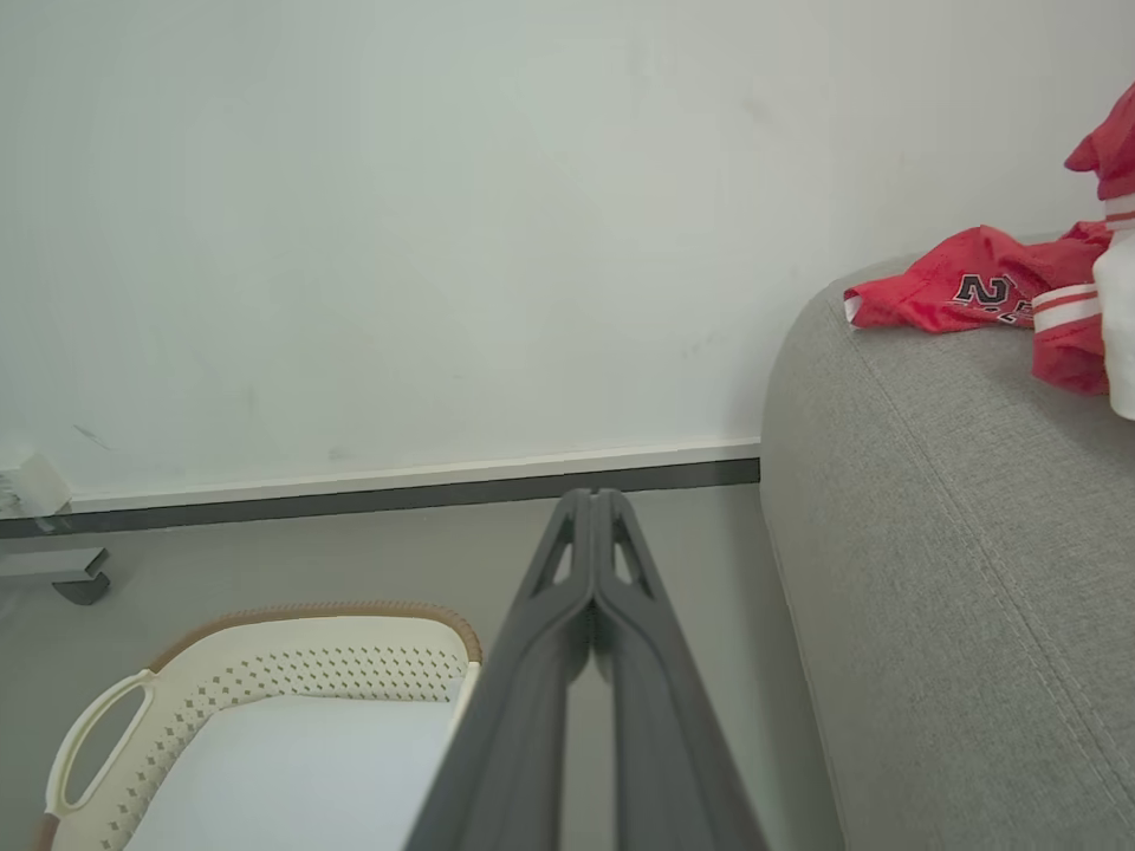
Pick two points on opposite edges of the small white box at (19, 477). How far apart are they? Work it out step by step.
True size ≈ 10.0 cm
Edges: (1, 455), (48, 514)
Size in the image = √((48 - 1)² + (514 - 455)²) = 75 px
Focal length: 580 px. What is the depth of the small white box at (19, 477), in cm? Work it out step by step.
Depth = focal length · true size / size in the image = 580 · 10.0 / 75 = 77.3 cm
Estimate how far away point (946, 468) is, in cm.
27.5
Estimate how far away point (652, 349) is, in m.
0.66
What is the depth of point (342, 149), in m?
0.54
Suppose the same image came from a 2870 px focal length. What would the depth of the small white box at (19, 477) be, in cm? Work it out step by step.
Depth = focal length · true size / size in the image = 2870 · 10.0 / 75 = 382.7 cm
